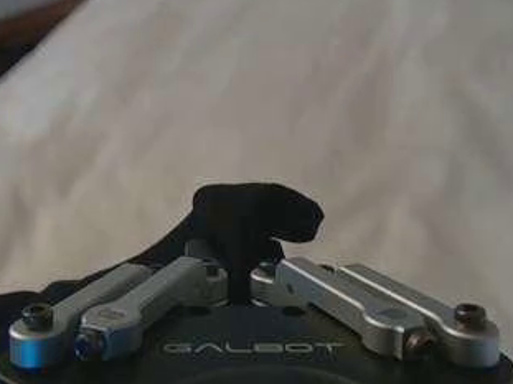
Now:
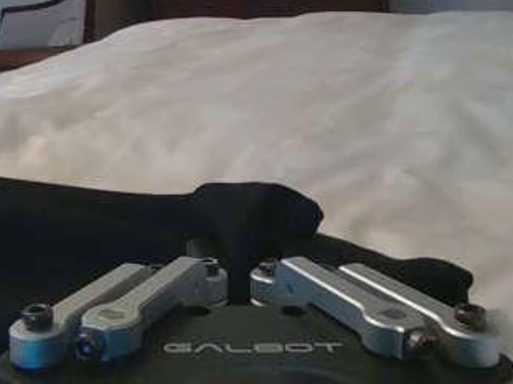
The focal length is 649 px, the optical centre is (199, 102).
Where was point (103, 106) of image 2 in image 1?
[101, 144]
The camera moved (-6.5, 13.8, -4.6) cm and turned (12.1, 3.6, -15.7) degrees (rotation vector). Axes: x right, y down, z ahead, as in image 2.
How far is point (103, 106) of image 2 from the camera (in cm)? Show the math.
In image 1: (101, 144)
Lens distortion: small
Corrected for the turn = (101, 144) rotated by (-12.1, -3.6, 15.7) degrees = (28, 250)
Parallax in y = 250 - 106 = 144 px
Pixels from centre = 250 - 102 = 148 px
Depth = (focal length * move down - pixels from centre * move ahead) / parallax = (649 * 13.8 - 148 * (-4.6)) / 144 = (8956.2 - (-680.8)) / 144 = 9637 / 144 = 66.9 cm
